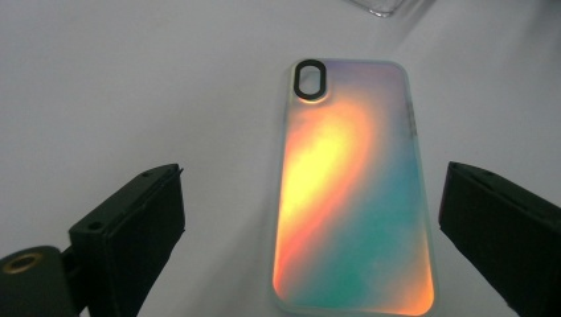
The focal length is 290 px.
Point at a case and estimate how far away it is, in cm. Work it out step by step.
Pixel: (353, 198)
Endpoints: (281, 186), (424, 188)
Span in the image = √((424 − 281)² + (188 − 186)²) = 143 px
True span ≈ 7.7 cm
Distance from the camera = focal length × true span / span in the image = 290 × 7.7 / 143 = 15.6 cm
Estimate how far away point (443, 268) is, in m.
0.14
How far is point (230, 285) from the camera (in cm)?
13.4
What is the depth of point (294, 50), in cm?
20.2
